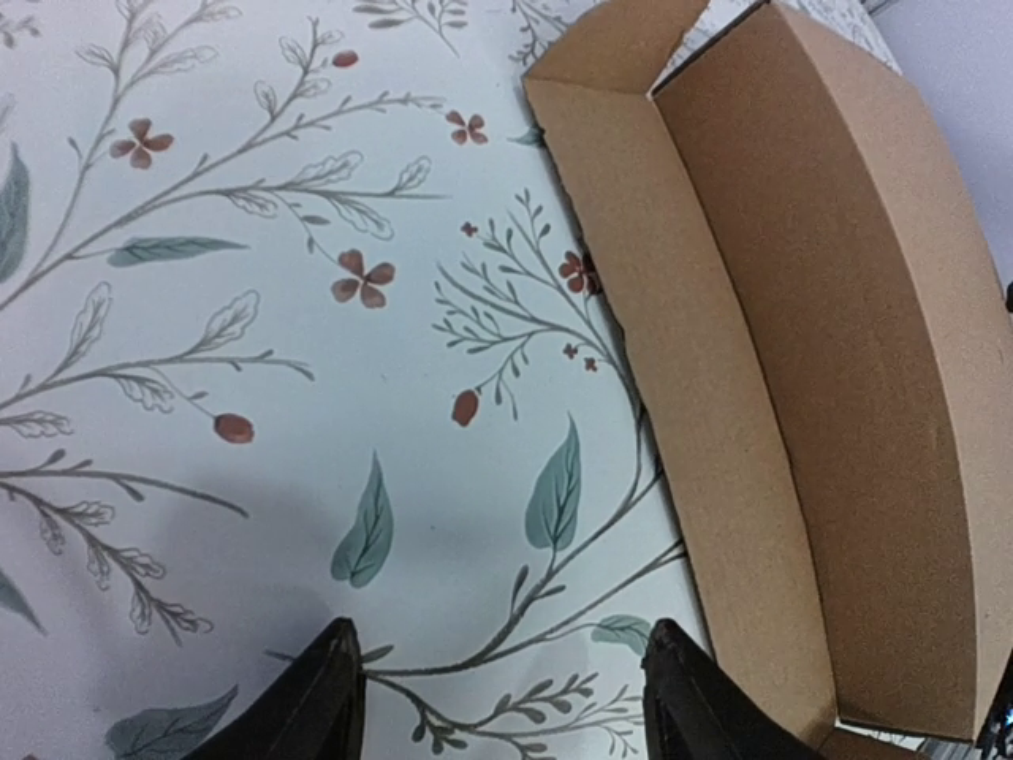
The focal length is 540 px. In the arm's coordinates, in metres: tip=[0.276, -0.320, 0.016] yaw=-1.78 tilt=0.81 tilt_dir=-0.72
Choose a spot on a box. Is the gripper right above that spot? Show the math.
Box: pixel (785, 244)
Where the gripper would land: (468, 633)
Offset right in the image ~ 0.088 m
Offset up in the image ~ 0.100 m
Image right, in the arm's axes = (cos(yaw), sin(yaw)) = (cos(-1.78), sin(-1.78)) = (-0.208, -0.978)
Image up, in the arm's axes = (-sin(yaw), cos(yaw)) = (0.978, -0.208)
Move = offset right * image right + offset up * image up = 0.088 * (-0.208, -0.978) + 0.100 * (0.978, -0.208) = (0.079, -0.107) m
Goal = tip + move = (0.276, -0.320) + (0.079, -0.107) = (0.355, -0.427) m
Length of the move = sqrt(0.079**2 + (-0.107)**2) = 0.133 m
Lined up (within 0.02 m)? 0.133 >= 0.02, so no
